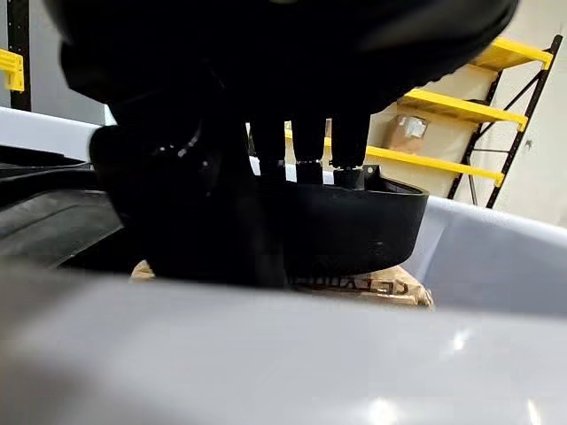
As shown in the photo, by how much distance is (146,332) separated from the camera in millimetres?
70

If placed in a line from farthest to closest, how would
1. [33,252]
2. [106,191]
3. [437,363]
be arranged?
[33,252], [437,363], [106,191]

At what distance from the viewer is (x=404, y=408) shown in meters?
0.071

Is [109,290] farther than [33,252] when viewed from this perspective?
No

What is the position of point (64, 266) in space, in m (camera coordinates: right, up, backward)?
(-0.086, -0.018, -0.105)

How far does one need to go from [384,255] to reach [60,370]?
0.319ft

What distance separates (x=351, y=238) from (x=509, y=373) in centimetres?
6.5

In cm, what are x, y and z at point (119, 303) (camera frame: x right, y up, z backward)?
(-4.3, -2.2, -7.0)

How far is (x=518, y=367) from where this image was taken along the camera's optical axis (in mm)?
84

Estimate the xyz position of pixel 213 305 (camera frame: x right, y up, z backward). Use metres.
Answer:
(-0.020, -0.025, -0.077)

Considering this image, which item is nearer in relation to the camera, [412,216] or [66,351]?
[66,351]

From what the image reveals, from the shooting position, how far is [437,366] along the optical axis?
0.268ft

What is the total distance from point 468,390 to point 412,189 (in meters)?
0.110

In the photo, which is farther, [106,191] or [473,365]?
[473,365]

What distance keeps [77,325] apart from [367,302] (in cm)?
9.1

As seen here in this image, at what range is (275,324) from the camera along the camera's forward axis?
0.272ft

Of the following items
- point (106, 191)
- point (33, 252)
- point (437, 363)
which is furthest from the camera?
point (33, 252)

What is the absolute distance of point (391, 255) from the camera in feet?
0.314

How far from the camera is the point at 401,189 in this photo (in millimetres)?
160

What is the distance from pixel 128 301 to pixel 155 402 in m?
0.026

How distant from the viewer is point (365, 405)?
0.232 ft

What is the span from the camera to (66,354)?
0.070m

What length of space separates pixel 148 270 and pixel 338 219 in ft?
0.262
